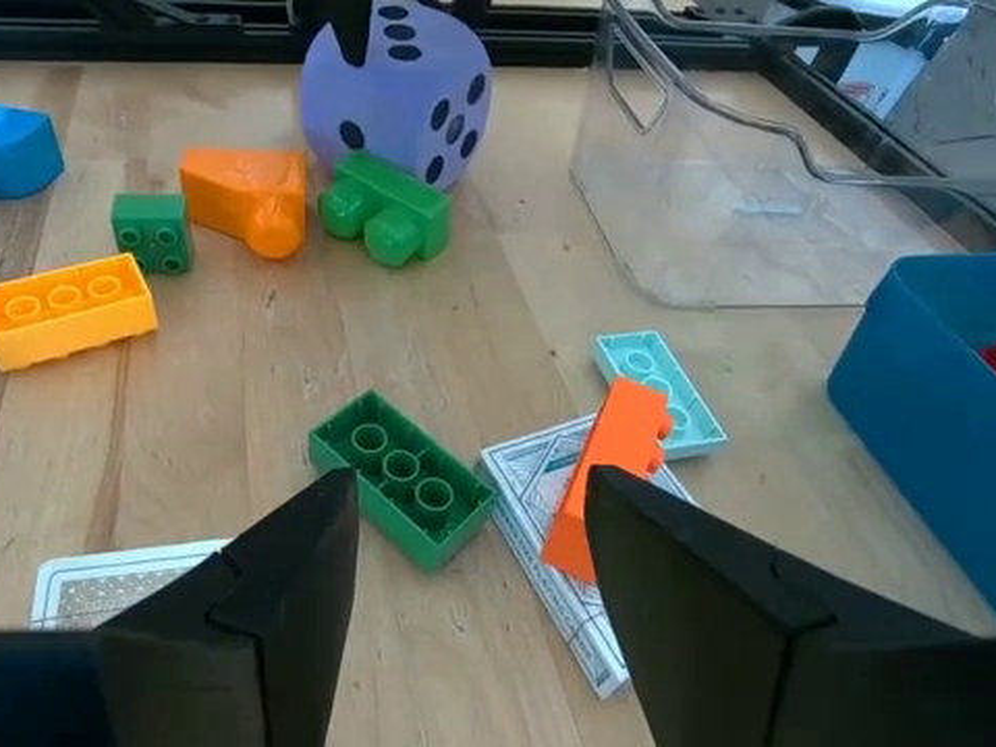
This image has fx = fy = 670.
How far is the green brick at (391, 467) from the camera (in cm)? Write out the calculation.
True size ≈ 6.6 cm
Opposite edges: (336, 416), (467, 539)
Apparent size = √((467 − 336)² + (539 − 416)²) = 180 px
Depth = focal length × true size / apparent size = 670 × 6.6 / 180 = 24.6 cm
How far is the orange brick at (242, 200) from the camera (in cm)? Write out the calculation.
True size ≈ 4.6 cm
Opposite edges: (242, 150), (242, 239)
Apparent size = 239 − 150 = 89 px
Depth = focal length × true size / apparent size = 670 × 4.6 / 89 = 34.6 cm
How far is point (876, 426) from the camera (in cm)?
28.8
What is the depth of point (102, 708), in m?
0.035
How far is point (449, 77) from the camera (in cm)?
33.5
